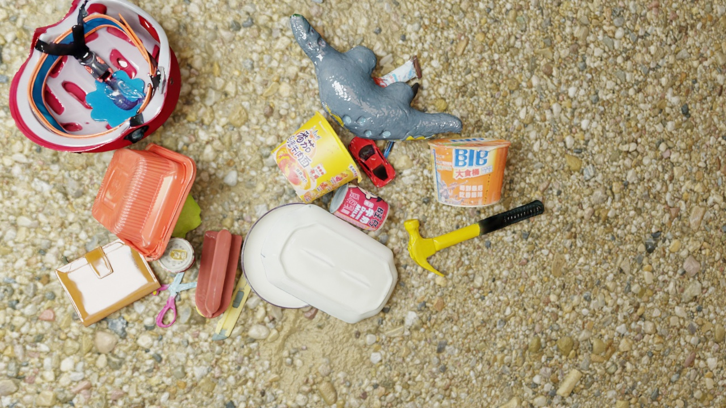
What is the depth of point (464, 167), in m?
0.91
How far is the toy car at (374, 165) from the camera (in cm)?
96.6
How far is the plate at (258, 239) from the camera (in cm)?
93.6
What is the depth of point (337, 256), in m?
0.91
